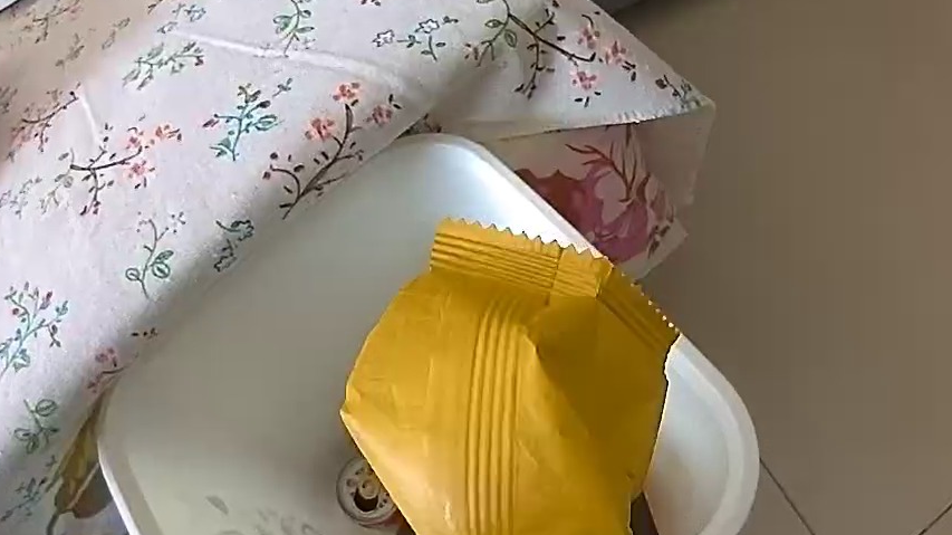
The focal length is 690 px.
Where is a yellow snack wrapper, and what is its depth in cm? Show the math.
Location: (508, 390)
Endpoints: (370, 463), (637, 493)
Span in pixels = sqrt((637 - 370)^2 + (493 - 463)^2) = 269 px
Actual span ≈ 4.0 cm
Depth = focal length * actual span / span in pixels = 690 * 4.0 / 269 = 10.3 cm
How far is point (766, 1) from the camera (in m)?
0.648
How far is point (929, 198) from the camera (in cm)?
54.0
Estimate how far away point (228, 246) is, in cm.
24.2
